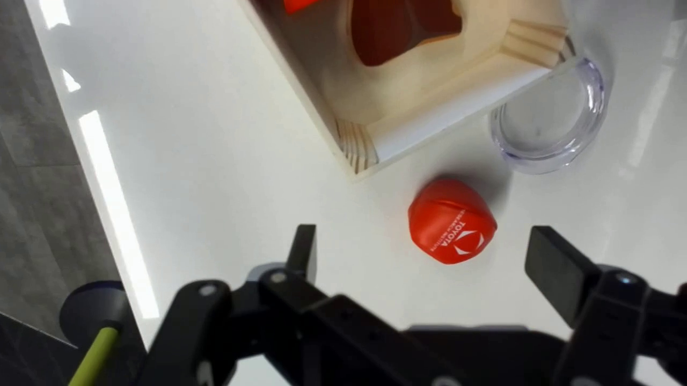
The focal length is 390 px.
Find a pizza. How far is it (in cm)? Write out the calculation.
Position in the image: (392, 31)
Edges: (351, 33), (458, 33)
Apparent size = 458 − 351 = 107 px
True size ≈ 6.2 cm
Depth = focal length × true size / apparent size = 390 × 6.2 / 107 = 22.6 cm
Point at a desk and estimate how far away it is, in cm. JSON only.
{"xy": [214, 134], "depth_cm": 25.5}
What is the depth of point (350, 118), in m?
0.26
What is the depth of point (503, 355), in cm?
8.7
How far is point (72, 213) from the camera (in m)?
1.22
